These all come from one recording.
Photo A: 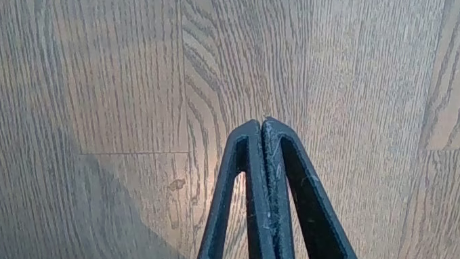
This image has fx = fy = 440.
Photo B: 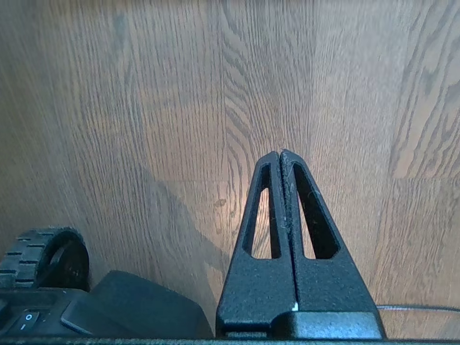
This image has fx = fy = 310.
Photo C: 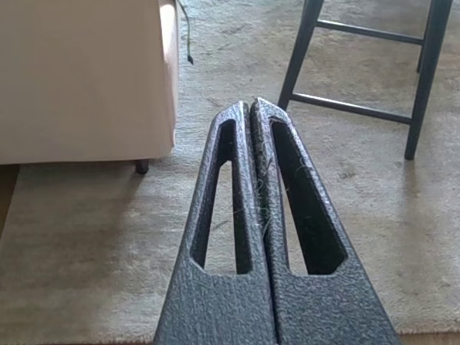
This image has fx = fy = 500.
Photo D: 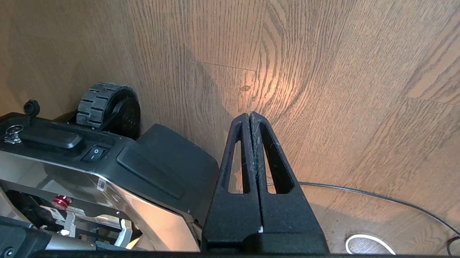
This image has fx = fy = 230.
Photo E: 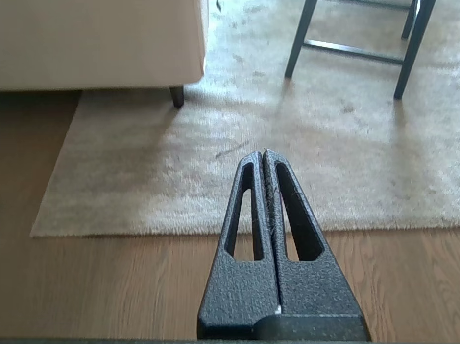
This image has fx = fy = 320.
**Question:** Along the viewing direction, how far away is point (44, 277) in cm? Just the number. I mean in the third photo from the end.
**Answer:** 115.8

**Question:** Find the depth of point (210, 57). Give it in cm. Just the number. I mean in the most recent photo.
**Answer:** 116.1

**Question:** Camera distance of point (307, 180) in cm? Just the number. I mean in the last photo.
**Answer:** 85.7

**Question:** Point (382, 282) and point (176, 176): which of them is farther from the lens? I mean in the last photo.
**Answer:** point (176, 176)

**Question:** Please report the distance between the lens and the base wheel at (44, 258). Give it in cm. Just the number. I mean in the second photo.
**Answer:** 44.8

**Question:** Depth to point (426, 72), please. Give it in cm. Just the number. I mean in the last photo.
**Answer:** 110.3

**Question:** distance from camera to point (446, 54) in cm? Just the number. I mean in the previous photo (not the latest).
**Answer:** 33.4

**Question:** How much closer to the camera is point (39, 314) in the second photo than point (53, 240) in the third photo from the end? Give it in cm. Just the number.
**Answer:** 86.0

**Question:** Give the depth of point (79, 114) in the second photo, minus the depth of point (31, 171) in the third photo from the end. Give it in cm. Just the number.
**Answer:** -85.3

